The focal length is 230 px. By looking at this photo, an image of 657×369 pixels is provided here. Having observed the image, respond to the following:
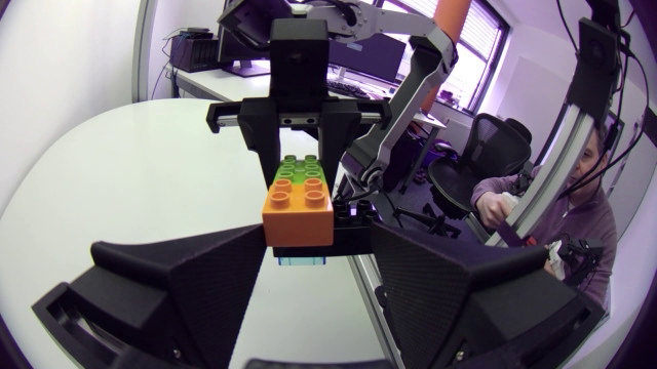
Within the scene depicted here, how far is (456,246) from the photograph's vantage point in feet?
0.217

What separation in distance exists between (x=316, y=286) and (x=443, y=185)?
1195 mm

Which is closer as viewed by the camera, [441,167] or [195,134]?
[195,134]

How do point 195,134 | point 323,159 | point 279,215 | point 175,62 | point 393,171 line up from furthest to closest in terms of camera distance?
point 393,171 → point 175,62 → point 195,134 → point 323,159 → point 279,215

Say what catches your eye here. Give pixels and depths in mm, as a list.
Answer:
- orange brick (299, 206): 113 mm

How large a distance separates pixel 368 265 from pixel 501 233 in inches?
9.65

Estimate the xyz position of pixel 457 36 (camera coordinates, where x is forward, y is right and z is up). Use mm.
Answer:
(1645, 1310, 1223)

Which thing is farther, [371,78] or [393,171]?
[371,78]

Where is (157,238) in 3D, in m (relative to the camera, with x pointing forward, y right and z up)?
(0.325, -0.280, -0.125)

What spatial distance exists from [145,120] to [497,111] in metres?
3.960

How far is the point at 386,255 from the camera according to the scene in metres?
0.102

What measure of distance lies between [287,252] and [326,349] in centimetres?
26.9

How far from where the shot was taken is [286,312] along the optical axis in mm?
303

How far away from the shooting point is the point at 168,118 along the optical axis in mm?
654

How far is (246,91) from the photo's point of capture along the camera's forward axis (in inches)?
41.26

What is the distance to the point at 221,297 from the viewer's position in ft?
0.224

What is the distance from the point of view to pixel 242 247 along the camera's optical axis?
0.087 metres

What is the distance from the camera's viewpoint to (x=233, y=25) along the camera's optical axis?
6.86 inches
